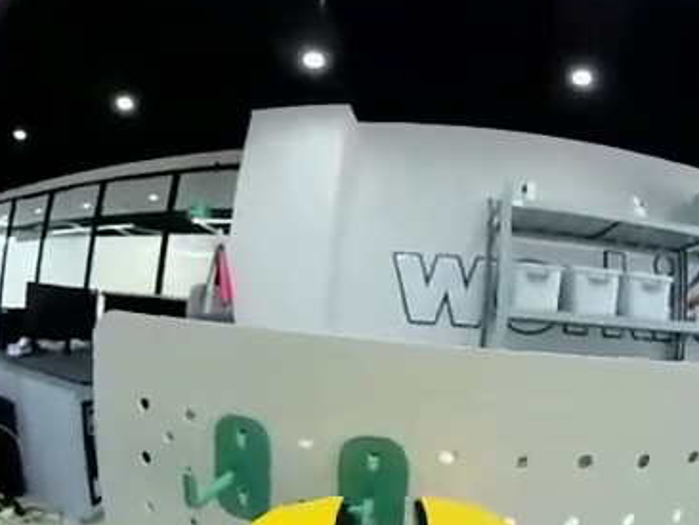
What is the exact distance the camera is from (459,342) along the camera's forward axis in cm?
241.8

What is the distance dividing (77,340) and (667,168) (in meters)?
4.356

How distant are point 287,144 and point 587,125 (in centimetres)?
214.5

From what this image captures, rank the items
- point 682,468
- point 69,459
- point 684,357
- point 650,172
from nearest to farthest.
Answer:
point 682,468
point 69,459
point 684,357
point 650,172

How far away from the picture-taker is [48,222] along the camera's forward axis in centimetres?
397.8

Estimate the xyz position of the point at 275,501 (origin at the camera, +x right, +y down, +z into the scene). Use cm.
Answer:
(-3.0, 9.1, 13.4)

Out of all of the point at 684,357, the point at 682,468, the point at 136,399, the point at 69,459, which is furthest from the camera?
the point at 684,357

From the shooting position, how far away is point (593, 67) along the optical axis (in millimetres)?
2145

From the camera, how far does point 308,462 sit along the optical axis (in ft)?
0.439

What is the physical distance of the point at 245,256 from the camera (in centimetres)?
252.5

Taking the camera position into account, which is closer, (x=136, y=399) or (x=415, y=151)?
(x=136, y=399)

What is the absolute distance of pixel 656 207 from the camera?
2.289 metres

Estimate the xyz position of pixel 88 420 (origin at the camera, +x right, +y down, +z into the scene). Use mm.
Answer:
(-1249, 692, 1504)

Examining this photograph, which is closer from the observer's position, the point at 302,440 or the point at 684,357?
the point at 302,440

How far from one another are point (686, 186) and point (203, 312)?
3.577 m

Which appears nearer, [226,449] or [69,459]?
[226,449]

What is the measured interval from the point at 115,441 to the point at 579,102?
3.169 m

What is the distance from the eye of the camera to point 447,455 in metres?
0.124

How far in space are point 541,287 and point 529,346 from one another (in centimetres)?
62.5

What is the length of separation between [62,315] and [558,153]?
11.430 ft

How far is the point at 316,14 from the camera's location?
2324mm

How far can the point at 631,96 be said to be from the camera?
221.4 centimetres

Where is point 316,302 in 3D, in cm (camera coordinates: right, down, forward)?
(-19.8, 23.5, 237.7)
